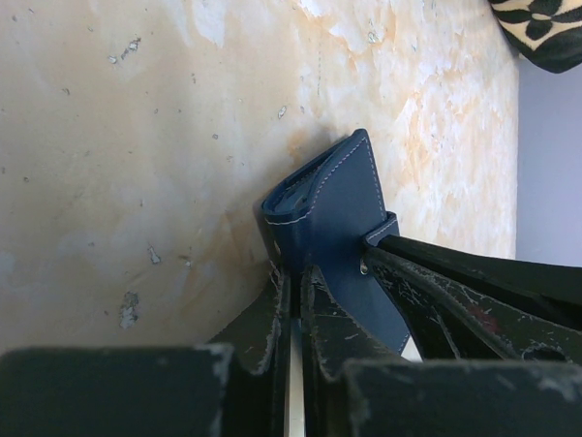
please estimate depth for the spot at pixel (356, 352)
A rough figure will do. Approximately 7 centimetres.
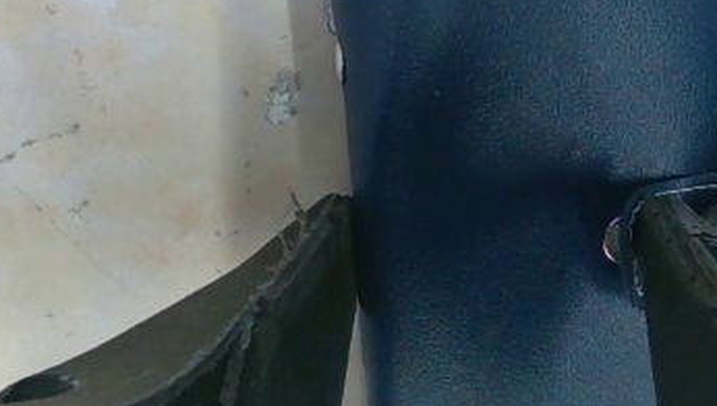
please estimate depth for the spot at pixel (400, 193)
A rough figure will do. Approximately 14 centimetres.
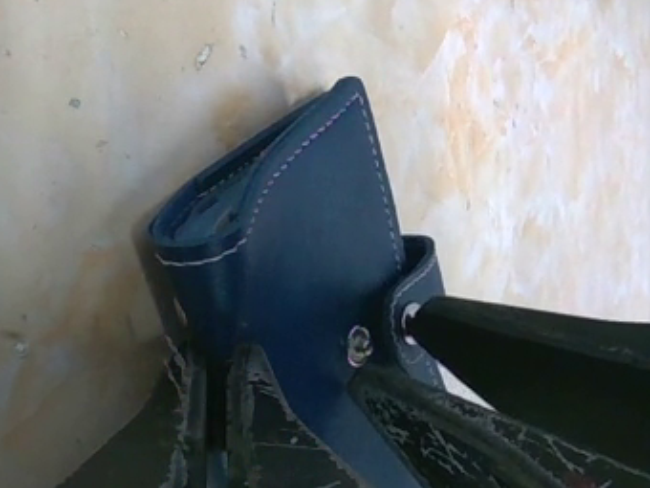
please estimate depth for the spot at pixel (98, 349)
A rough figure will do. Approximately 13 centimetres.
